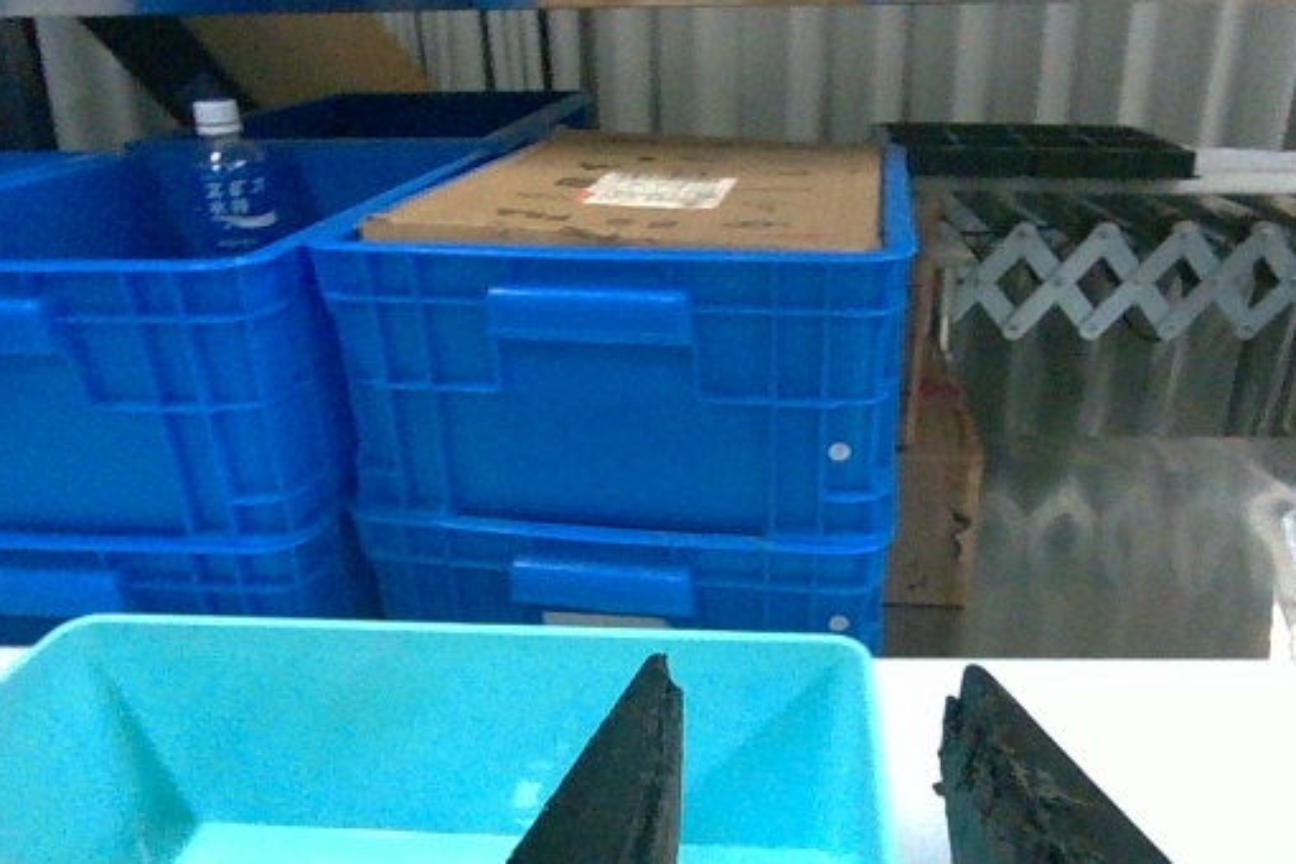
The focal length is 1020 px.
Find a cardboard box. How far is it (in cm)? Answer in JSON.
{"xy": [580, 189], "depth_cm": 69.5}
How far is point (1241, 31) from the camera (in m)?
1.77
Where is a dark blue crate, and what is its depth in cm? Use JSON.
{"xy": [479, 570], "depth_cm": 59.6}
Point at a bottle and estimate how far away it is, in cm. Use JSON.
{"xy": [247, 202], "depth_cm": 82.0}
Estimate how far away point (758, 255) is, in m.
0.50
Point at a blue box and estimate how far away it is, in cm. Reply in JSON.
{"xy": [534, 384], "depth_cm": 54.8}
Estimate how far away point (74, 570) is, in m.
0.58
